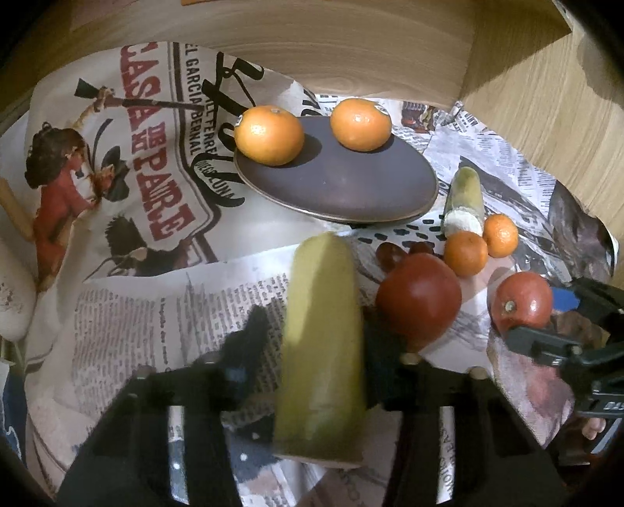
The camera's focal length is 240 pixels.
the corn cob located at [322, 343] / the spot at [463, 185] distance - 19.1 cm
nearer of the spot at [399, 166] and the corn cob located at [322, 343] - the corn cob located at [322, 343]
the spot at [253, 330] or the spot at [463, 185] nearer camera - the spot at [253, 330]
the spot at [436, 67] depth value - 30.9 cm
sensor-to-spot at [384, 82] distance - 32.7 cm
